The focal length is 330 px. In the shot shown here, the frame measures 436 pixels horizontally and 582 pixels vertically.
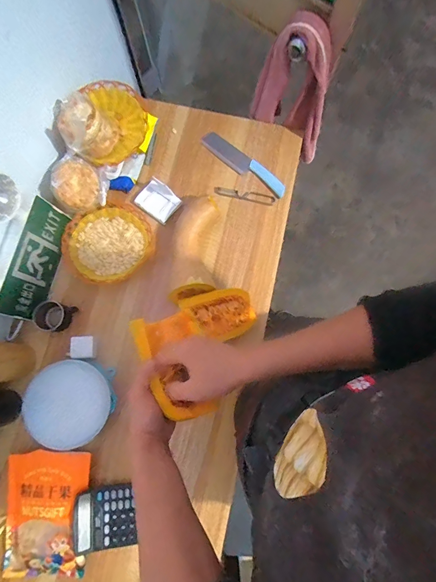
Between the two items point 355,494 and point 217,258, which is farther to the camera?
point 217,258

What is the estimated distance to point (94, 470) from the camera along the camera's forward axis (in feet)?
2.338

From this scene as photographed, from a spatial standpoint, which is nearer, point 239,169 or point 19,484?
point 19,484

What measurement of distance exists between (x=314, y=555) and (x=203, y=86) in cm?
195.0

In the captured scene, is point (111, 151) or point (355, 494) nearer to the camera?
point (355, 494)

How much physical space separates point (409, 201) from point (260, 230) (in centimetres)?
139.6

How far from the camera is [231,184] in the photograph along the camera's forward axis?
2.867 ft

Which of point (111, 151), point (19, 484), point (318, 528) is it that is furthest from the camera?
point (111, 151)

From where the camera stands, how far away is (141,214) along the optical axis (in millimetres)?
827

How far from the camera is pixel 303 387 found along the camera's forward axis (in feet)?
1.444

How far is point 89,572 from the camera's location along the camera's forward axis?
0.687 metres

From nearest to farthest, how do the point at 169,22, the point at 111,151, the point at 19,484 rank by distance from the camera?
the point at 19,484
the point at 111,151
the point at 169,22

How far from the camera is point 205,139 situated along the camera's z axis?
2.908ft

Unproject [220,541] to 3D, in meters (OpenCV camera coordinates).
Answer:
(0.006, 0.517, 0.679)

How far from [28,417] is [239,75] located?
170.6 cm

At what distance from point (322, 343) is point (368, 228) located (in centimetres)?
146.7

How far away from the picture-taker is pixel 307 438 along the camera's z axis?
0.297 m

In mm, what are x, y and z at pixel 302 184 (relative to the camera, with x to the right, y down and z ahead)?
(417, -527, 1624)

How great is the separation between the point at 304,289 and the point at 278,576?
4.592 ft

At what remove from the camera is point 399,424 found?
22.3 cm

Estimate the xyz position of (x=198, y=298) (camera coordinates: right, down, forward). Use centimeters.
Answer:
(-4.4, 1.7, 73.7)

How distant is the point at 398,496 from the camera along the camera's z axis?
18.4 centimetres

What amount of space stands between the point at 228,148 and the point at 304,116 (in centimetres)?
20.7
